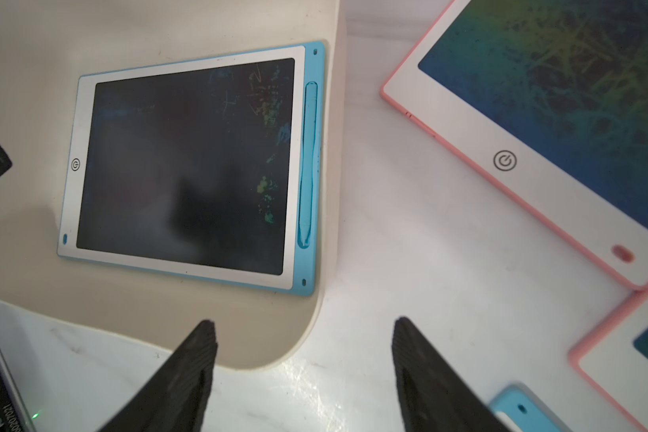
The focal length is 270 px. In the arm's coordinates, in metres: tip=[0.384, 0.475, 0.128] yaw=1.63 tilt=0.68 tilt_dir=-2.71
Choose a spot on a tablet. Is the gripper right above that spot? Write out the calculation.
Tablet: pixel (185, 167)
Spot straight below the gripper: (345, 287)
Offset right in the image ≈ -0.136 m
Offset up in the image ≈ 0.091 m
Image right, in the arm's axes = (cos(yaw), sin(yaw)) = (cos(1.63), sin(1.63)) = (-0.059, 0.998)
Image up, in the arm's axes = (-sin(yaw), cos(yaw)) = (-0.998, -0.059)
Move = offset right × image right + offset up × image up = -0.136 × (-0.059, 0.998) + 0.091 × (-0.998, -0.059) = (-0.083, -0.141) m
Goal = tip + move = (0.384, 0.475) + (-0.083, -0.141) = (0.301, 0.334) m
Length of the move = √((-0.083)² + (-0.141)²) = 0.164 m
Lined up (within 0.02 m)? 0.164 ≥ 0.02, so no
